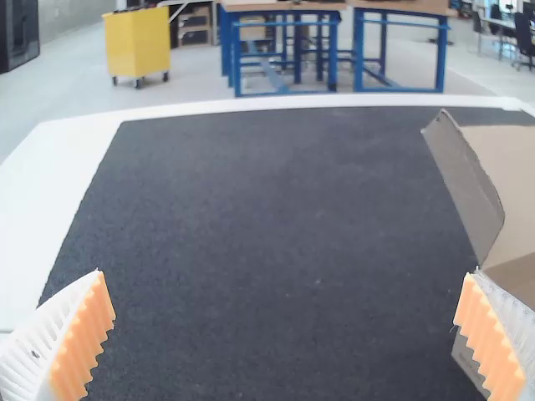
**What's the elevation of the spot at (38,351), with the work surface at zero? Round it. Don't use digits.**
Twenty centimetres.

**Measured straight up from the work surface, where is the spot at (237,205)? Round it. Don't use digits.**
Zero centimetres.

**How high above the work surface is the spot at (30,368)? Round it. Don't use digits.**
Twenty centimetres.

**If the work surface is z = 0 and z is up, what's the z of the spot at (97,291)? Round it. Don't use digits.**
Twenty centimetres.

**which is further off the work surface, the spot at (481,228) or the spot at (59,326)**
The spot at (59,326).

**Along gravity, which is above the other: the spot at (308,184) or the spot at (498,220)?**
The spot at (498,220).

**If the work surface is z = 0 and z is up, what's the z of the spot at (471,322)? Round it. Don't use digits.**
Nineteen centimetres.

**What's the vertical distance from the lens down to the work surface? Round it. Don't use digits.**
Twenty-seven centimetres.

